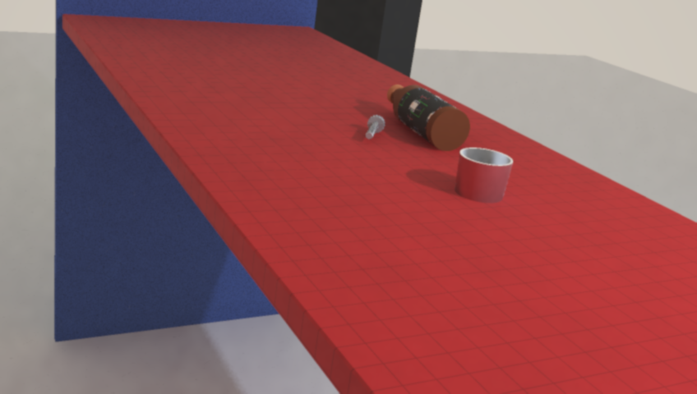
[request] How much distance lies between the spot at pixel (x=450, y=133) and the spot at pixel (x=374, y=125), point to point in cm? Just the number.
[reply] 10.2
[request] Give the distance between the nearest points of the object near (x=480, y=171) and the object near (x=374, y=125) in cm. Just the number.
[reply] 15.5
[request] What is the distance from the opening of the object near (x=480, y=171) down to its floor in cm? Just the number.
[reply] 4.0
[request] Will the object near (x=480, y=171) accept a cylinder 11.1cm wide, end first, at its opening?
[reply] No.
